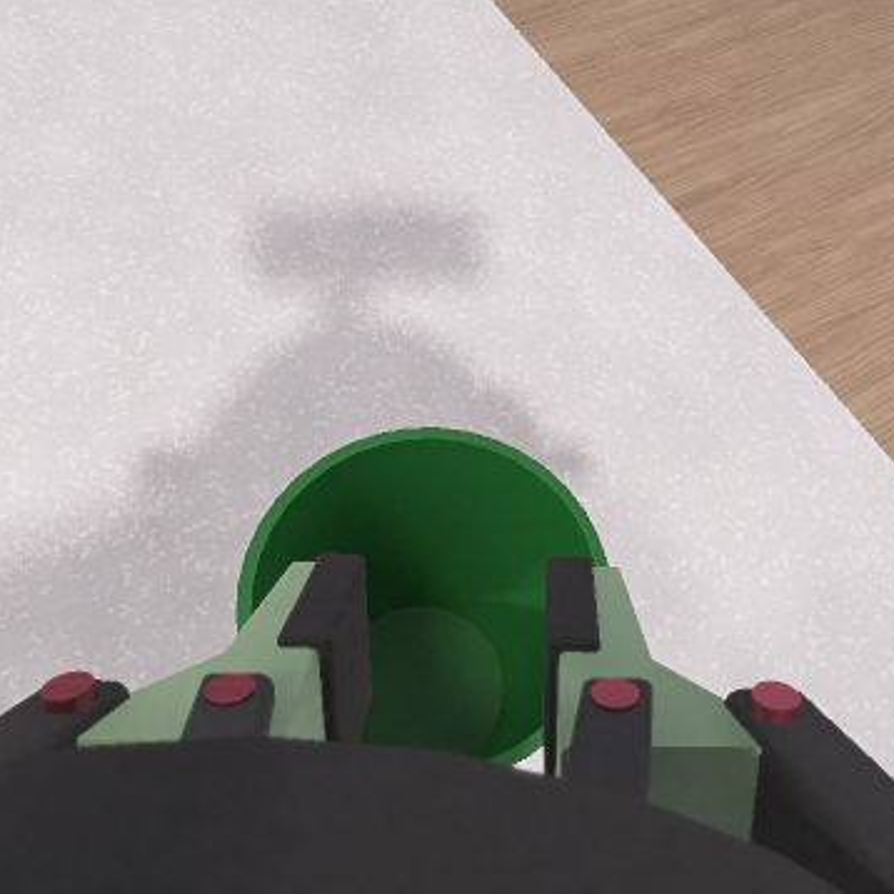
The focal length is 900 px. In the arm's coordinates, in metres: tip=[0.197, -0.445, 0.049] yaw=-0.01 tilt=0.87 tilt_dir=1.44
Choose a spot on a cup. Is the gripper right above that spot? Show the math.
Cup: pixel (435, 580)
Going straight down, the gripper lands at: (426, 774)
Offset right in the picture ≈ -0.002 m
Offset up in the picture ≈ 0.057 m
Picture right, in the arm's axes = (cos(yaw), sin(yaw)) = (cos(-0.01), sin(-0.01)) = (1.000, -0.010)
Picture up, in the arm's axes = (-sin(yaw), cos(yaw)) = (0.010, 1.000)
Move = offset right · picture right + offset up · picture up = -0.002 · (1.000, -0.010) + 0.057 · (0.010, 1.000) = (-0.001, 0.057) m
New position = tip + move = (0.197, -0.445) + (-0.001, 0.057) = (0.196, -0.388) m
Distance to move = √((-0.001)² + 0.057²) = 0.057 m
Lined up (within 0.02 m)? 0.057 ≥ 0.02, so no
